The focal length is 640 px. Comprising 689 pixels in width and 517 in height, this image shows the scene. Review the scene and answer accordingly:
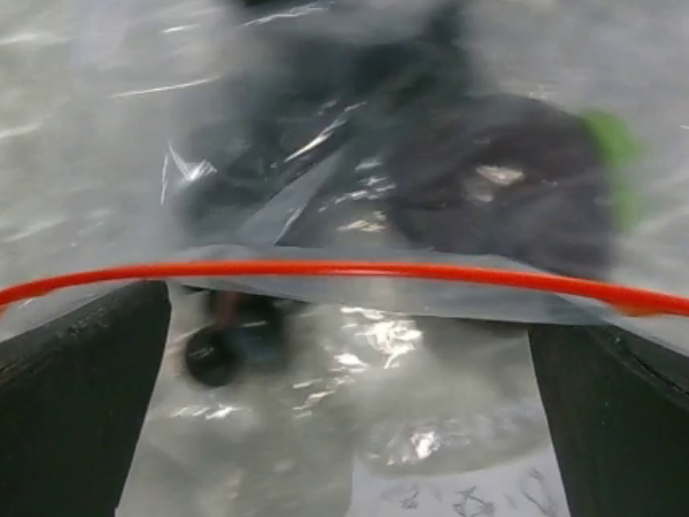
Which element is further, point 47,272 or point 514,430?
point 47,272

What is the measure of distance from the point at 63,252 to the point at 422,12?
0.159 m

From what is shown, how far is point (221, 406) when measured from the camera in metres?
0.205

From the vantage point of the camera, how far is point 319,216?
0.216 m

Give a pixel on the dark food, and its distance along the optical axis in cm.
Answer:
(499, 181), 21.4 cm

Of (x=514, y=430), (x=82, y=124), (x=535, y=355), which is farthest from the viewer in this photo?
(x=82, y=124)

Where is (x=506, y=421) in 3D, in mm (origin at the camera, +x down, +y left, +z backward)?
(49, -49, -193)

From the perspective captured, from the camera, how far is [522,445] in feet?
0.625

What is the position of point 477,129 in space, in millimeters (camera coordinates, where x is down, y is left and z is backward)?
(-46, -47, -220)

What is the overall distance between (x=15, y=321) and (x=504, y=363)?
0.165 m

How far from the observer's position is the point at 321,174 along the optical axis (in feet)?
0.722

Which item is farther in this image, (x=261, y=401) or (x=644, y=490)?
(x=261, y=401)

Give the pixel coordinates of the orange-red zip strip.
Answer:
(371,269)

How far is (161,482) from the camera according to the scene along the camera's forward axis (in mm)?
201

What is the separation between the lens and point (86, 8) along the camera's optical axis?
0.257m

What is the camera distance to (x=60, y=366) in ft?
0.335

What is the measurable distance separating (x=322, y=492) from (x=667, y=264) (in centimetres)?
12.9

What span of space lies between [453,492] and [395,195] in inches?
3.74

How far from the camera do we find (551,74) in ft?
0.732
